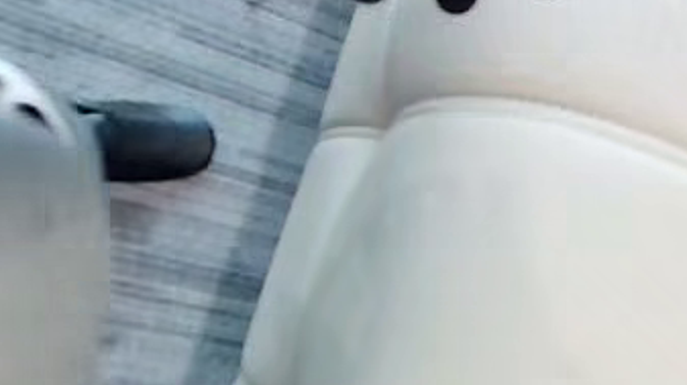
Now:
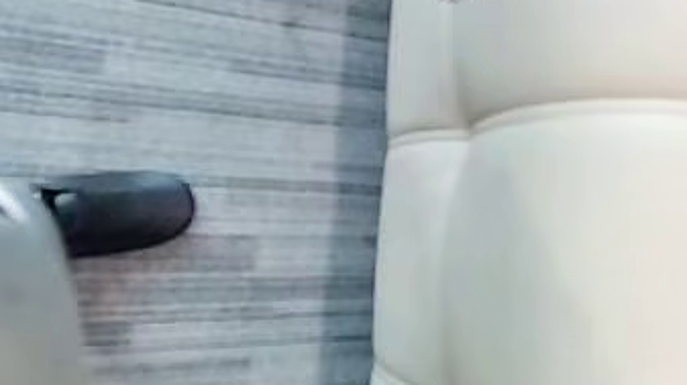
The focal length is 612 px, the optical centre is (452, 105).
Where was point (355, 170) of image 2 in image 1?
[283, 166]
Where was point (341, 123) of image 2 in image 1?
[281, 115]
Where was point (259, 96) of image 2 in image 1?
[202, 68]
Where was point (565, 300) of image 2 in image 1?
[413, 310]
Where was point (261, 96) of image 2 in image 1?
[204, 69]
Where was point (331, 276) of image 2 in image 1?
[228, 271]
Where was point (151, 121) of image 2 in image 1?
[81, 66]
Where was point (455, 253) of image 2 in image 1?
[331, 251]
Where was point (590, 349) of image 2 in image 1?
[425, 370]
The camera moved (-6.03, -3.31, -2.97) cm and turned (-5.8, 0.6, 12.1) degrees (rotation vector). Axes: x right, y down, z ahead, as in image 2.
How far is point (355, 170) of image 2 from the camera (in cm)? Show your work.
Match in image 1: (283, 166)
Lens distortion: small
Corrected for the turn = (283, 166) rotated by (5.8, -0.6, -12.1) degrees = (287, 139)
Parallax in x = 287 - 355 = -68 px
Pixels from centre = 287 - 452 = -165 px
Depth = (focal length * move right - pixels from centre * move ahead) / parallax = (612 * (-6.03) - (-165) * (-2.97)) / (-68) = (-3690.36 - 490.05) / (-68) = -4180.41 / (-68) = 61.5 cm
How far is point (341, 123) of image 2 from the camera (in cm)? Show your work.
Match in image 1: (281, 115)
Lens distortion: small
Corrected for the turn = (281, 115) rotated by (5.8, -0.6, -12.1) degrees = (273, 90)
Parallax in x = 273 - 341 = -68 px
Pixels from centre = 273 - 452 = -179 px
Depth = (focal length * move right - pixels from centre * move ahead) / parallax = (612 * (-6.03) - (-179) * (-2.97)) / (-68) = (-3690.36 - 531.63) / (-68) = -4221.99 / (-68) = 62.1 cm
